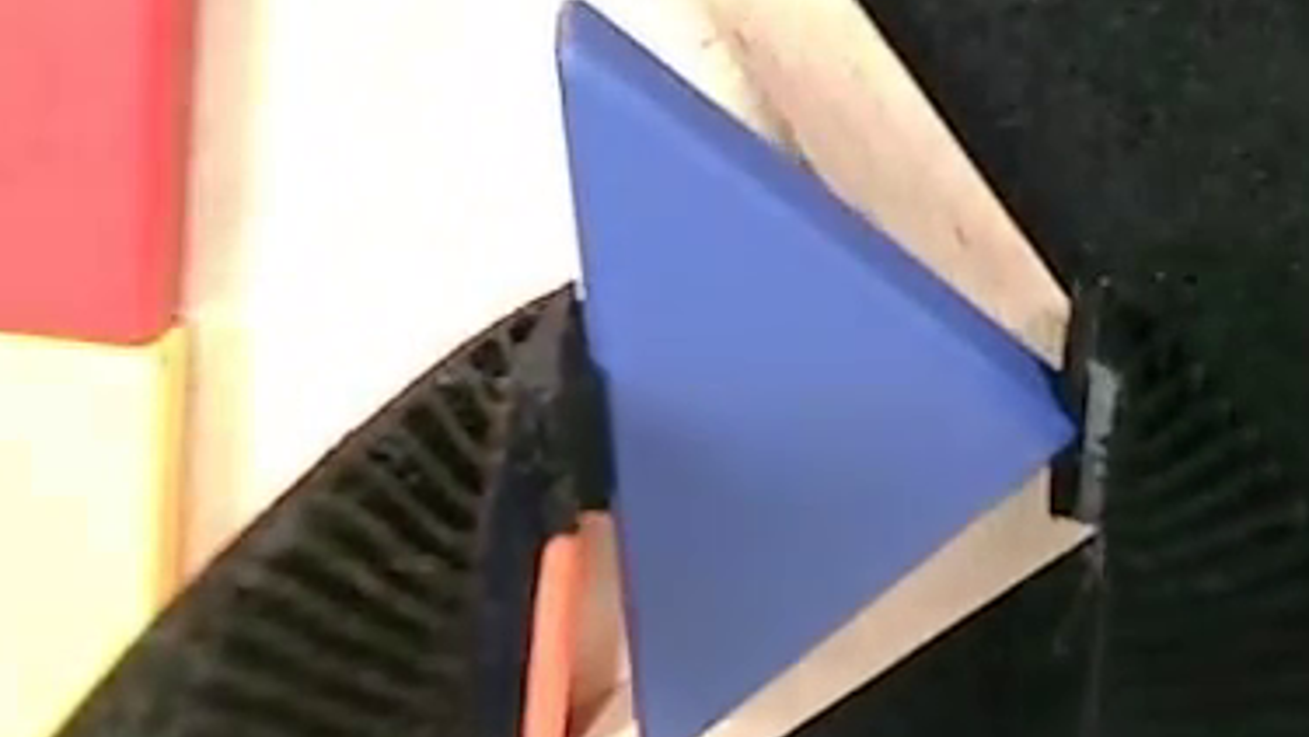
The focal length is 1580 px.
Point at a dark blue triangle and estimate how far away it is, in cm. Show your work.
Location: (818, 413)
Opposite edges: (605, 385), (1003, 333)
Apparent size = sqrt((1003 - 605)^2 + (385 - 333)^2) = 401 px
True size ≈ 3.2 cm
Distance from the camera = focal length * true size / apparent size = 1580 * 3.2 / 401 = 12.6 cm
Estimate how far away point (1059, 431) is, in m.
0.124
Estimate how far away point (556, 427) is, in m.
0.117
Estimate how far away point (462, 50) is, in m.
0.131
